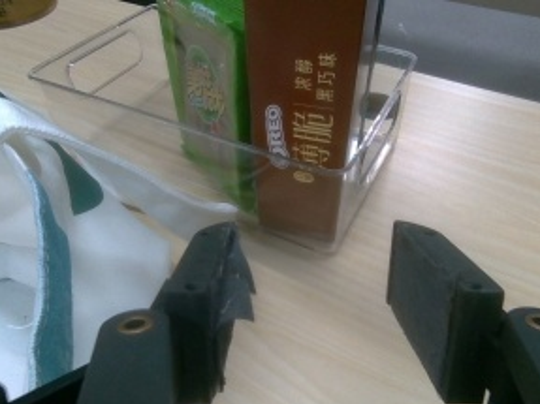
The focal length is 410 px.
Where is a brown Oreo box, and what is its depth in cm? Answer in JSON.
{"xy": [311, 36], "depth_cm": 17.9}
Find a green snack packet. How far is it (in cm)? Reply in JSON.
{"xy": [200, 23], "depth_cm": 22.8}
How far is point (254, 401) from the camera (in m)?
0.219
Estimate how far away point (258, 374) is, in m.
0.229
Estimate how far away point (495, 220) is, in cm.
29.9
